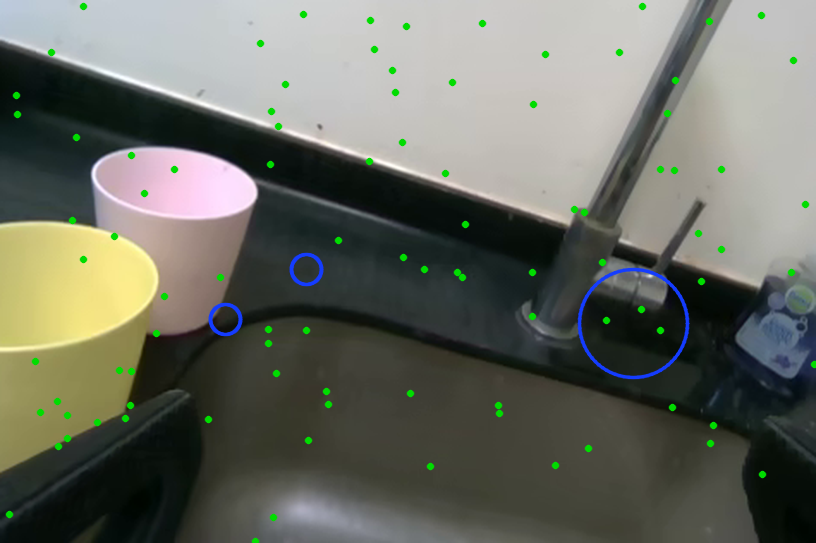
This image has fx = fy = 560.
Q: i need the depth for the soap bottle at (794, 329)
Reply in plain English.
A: 17.4 in or so.
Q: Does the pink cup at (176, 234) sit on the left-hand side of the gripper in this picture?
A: yes
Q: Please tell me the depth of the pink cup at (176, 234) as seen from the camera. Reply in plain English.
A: It's roughly 10.9 in from the lens.
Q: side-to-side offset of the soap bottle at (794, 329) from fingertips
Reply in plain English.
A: That's 9.8 in right.
